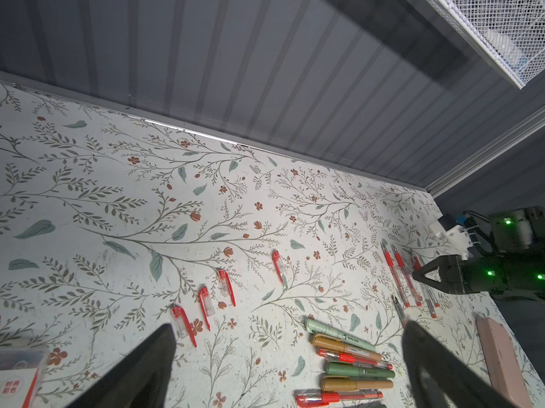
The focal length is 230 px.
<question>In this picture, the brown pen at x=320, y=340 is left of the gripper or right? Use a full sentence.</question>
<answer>To reach the brown pen at x=320, y=340, the hand has to go right.</answer>
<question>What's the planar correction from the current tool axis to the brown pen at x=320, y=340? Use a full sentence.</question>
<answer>To center the brown pen at x=320, y=340 on the tool axis, the gripper moves 1.9 in to the right and 9.3 in down.</answer>
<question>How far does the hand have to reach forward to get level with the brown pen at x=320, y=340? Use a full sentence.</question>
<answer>Moving straight along its axis, the tool tip reaches the level of the brown pen at x=320, y=340 after 6.1 in.</answer>
